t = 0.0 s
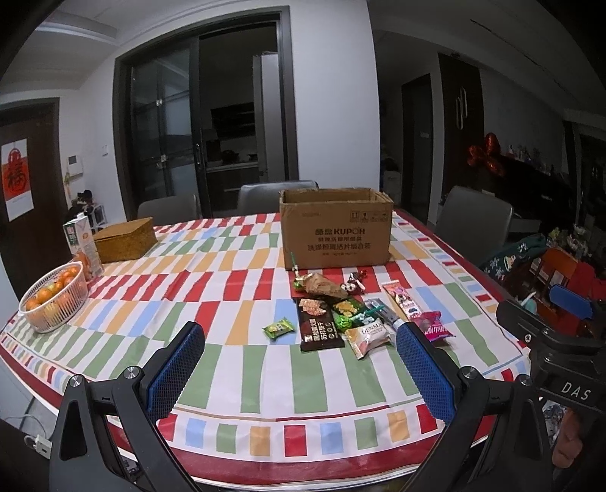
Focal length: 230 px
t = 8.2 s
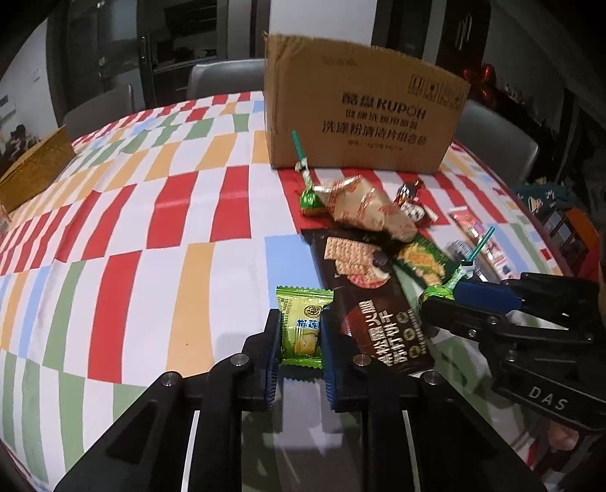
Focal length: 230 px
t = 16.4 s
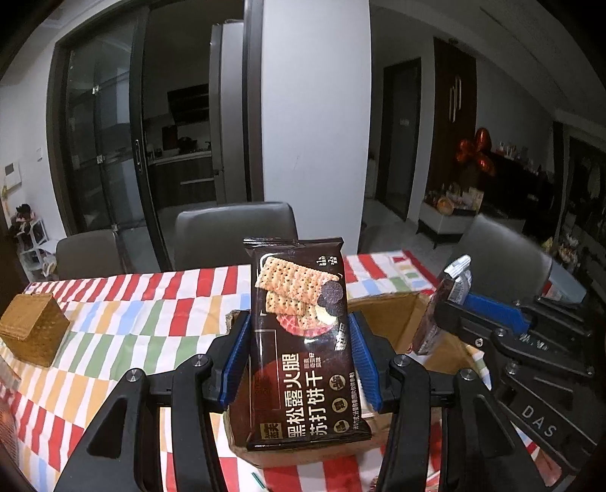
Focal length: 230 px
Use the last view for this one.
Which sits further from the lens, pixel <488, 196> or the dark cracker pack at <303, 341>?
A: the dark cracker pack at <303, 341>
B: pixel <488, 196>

B

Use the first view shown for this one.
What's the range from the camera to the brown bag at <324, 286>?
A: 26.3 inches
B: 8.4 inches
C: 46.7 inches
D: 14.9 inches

D

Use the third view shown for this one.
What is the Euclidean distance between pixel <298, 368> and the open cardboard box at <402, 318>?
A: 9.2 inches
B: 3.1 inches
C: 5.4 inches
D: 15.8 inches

A

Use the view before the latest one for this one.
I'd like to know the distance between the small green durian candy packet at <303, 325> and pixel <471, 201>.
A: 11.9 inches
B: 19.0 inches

A

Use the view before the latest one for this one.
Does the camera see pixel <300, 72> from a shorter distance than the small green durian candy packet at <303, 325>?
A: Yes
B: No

B

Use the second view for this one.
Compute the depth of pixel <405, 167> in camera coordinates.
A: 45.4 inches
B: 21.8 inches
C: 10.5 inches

C

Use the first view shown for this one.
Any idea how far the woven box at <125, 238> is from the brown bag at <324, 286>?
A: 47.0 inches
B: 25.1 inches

B

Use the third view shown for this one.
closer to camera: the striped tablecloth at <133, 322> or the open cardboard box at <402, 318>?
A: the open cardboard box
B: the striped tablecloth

A

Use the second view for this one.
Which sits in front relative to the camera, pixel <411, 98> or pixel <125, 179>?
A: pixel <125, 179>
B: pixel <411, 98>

B

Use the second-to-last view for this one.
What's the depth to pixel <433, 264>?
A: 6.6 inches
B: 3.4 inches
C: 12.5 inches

A

